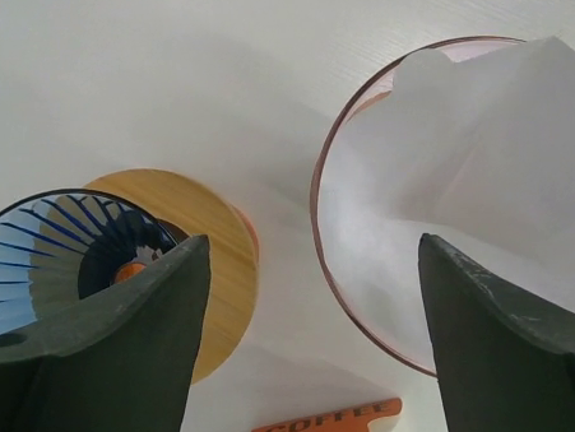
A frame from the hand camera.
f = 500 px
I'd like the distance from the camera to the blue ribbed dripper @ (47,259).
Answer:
232 mm
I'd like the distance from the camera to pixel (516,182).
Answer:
163 mm
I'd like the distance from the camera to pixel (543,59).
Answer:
149 mm
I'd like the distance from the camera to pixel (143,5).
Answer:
404 mm
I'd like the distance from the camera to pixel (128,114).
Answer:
408 mm
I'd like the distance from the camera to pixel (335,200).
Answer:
163 mm
